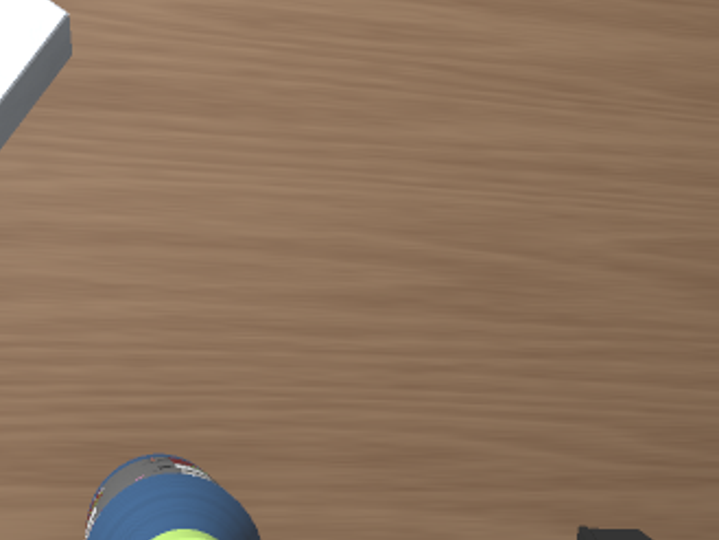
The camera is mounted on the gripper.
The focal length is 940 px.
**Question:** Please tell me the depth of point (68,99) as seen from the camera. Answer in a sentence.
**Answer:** The camera sees point (68,99) at a depth of 351 millimeters.

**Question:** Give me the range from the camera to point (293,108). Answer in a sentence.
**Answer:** From the viewpoint of this photo, point (293,108) is 375 millimeters away.

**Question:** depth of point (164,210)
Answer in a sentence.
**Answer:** The distance between the lens and point (164,210) is 356 millimeters.

